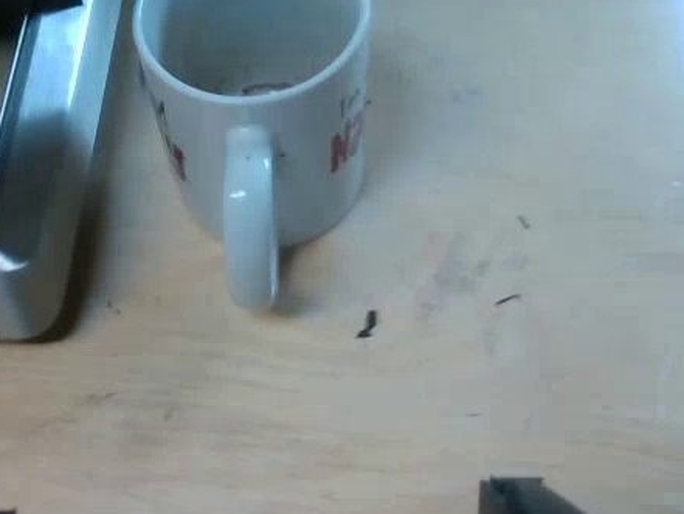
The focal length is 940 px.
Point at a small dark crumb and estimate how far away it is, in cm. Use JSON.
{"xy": [368, 325], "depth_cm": 37.5}
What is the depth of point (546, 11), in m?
0.434
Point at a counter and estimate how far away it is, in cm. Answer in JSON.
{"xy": [186, 424], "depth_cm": 36.3}
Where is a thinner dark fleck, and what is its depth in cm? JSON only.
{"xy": [507, 298], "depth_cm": 37.5}
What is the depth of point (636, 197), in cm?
38.9
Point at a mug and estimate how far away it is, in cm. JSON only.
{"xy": [248, 106], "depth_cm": 31.1}
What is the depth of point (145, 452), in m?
0.360
